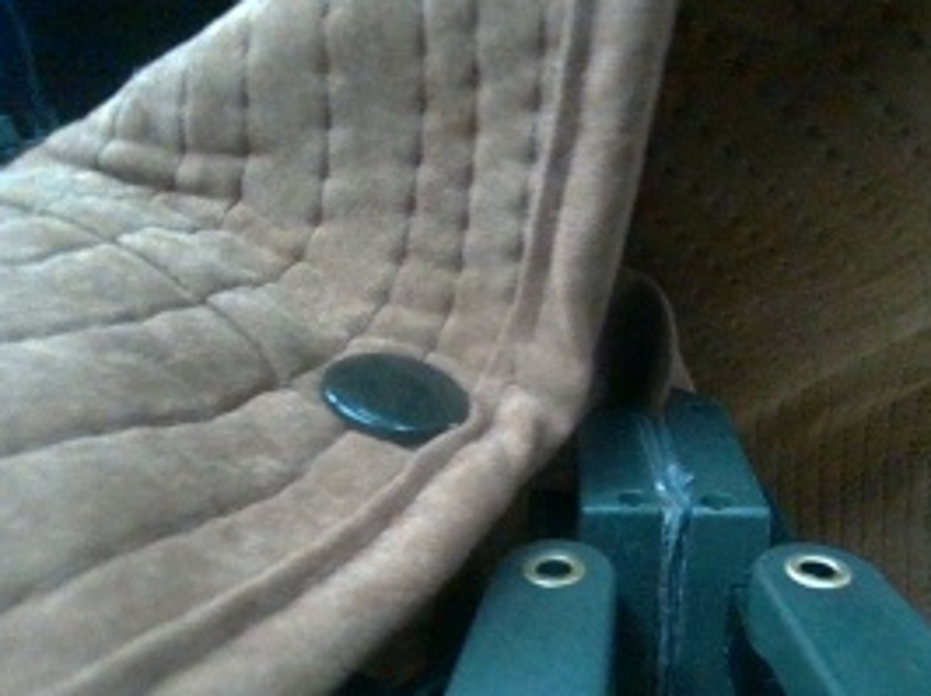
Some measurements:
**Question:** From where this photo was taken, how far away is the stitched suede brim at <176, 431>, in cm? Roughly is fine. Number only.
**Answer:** 7

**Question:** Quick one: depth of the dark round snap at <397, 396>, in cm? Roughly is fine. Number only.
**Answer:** 8

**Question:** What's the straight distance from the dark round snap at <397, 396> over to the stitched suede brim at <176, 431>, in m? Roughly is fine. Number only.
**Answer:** 0.02

